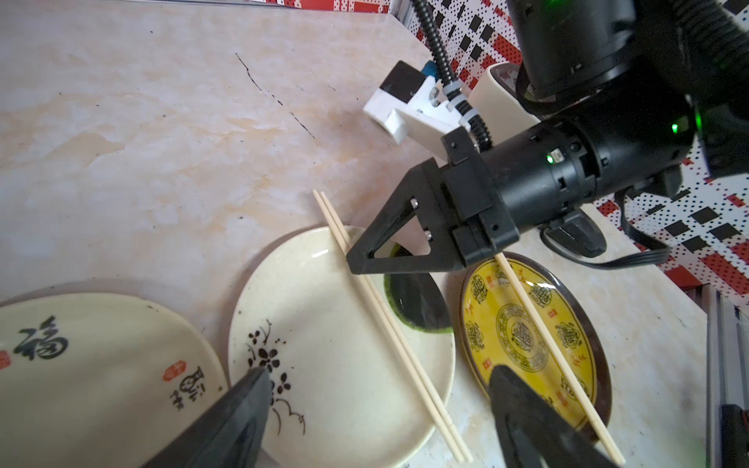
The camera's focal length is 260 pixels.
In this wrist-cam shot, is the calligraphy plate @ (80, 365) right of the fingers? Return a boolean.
False
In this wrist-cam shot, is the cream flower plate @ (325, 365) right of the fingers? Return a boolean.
False
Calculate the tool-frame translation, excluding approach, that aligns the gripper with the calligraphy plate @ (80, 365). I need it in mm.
In gripper coordinates, pointing the fingers straight at the calligraphy plate @ (80, 365) calls for a shift of 152 millimetres to the left and 29 millimetres down.
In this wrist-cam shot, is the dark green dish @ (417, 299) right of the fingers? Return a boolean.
True
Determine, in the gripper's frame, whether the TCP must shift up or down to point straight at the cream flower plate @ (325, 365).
In the gripper frame, pointing straight at the cream flower plate @ (325, 365) requires the gripper to move down.
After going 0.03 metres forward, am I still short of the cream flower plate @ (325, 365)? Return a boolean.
True
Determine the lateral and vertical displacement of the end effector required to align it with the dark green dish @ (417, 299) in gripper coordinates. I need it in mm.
Aligning the claw with the dark green dish @ (417, 299) in the gripper frame takes 32 millimetres to the right and 54 millimetres down.
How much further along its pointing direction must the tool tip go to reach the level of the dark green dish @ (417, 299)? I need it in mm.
The remaining forward travel before the fingers are even with the dark green dish @ (417, 299) is 104 millimetres.
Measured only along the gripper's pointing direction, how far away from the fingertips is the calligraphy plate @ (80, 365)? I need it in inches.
Moving straight along its axis, the tool tip reaches the level of the calligraphy plate @ (80, 365) after 1.1 inches.
